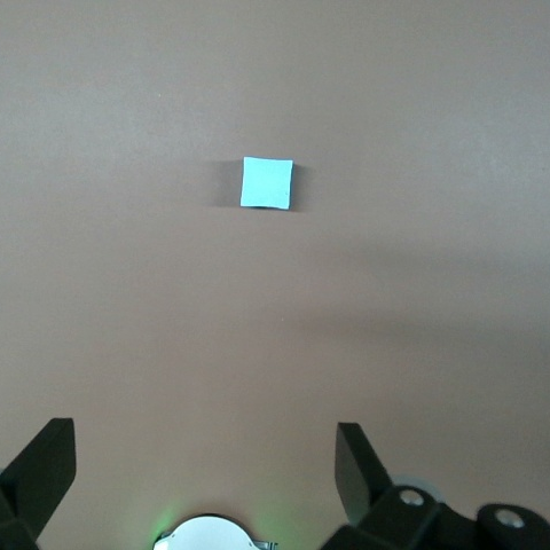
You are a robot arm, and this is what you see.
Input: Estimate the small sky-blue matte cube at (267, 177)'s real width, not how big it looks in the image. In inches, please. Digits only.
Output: 2.2
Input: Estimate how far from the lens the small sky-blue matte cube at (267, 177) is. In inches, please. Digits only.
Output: 21.2
